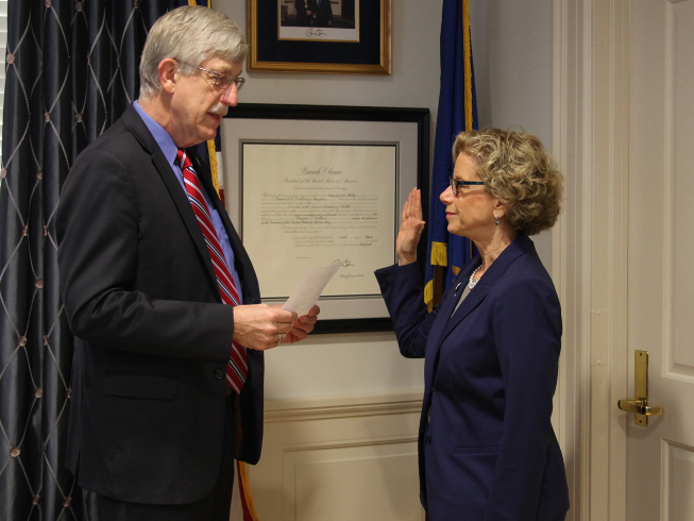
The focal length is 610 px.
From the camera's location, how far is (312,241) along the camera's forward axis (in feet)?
7.78

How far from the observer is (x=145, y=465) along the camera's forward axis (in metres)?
1.30

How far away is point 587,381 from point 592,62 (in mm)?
998

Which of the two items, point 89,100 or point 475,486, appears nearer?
point 475,486

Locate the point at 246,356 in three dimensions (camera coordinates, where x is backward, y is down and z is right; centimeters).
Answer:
(-162, 26, -27)

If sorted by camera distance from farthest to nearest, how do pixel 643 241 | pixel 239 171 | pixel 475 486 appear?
1. pixel 239 171
2. pixel 643 241
3. pixel 475 486

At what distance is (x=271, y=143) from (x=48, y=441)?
1.31 metres

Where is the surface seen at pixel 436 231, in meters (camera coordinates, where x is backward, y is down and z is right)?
(-2.25, -0.11, 0.33)

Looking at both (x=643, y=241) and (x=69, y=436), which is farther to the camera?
(x=643, y=241)

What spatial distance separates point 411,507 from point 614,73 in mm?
1791

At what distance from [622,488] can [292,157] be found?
162 centimetres

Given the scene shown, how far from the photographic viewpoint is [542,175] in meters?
1.54

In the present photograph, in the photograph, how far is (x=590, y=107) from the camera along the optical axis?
1894 mm

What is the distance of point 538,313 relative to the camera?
1.37 meters

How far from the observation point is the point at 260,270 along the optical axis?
234cm

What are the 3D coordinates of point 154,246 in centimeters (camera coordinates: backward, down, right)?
(-131, -3, -42)

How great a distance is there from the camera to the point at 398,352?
2468mm

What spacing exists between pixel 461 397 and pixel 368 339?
99 cm

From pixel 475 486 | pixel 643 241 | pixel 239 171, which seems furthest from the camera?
pixel 239 171

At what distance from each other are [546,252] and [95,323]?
1.46m

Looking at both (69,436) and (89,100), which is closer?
(69,436)

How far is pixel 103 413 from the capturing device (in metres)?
1.31

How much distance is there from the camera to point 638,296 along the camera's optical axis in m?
1.94
